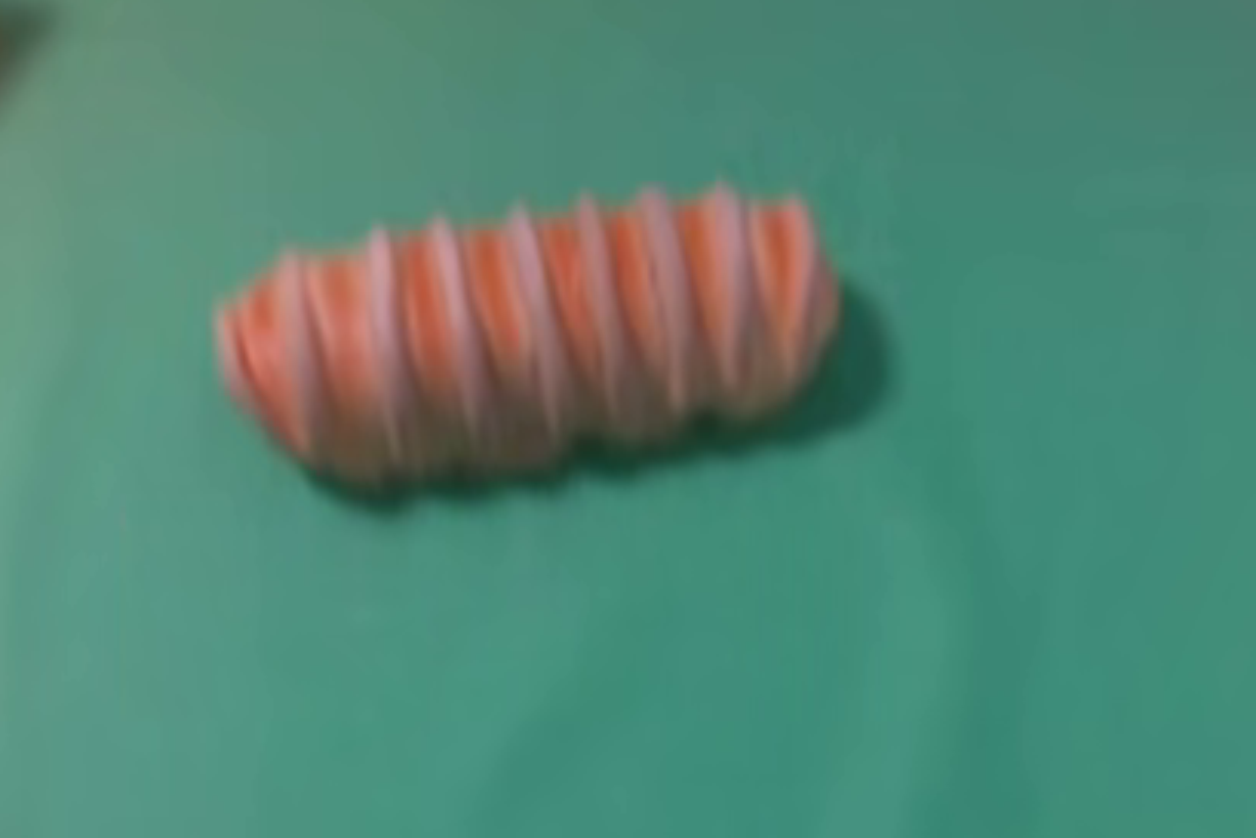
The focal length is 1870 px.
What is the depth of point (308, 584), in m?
0.438
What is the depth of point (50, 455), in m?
0.459
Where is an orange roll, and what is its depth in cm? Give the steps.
Pixel: (526, 329)
Endpoints: (229, 384), (840, 295)
Size in the image = √((840 − 229)² + (384 − 295)²) = 617 px
True size ≈ 14.3 cm
Depth = focal length × true size ÷ size in the image = 1870 × 14.3 ÷ 617 = 43.3 cm
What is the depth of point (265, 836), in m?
0.399
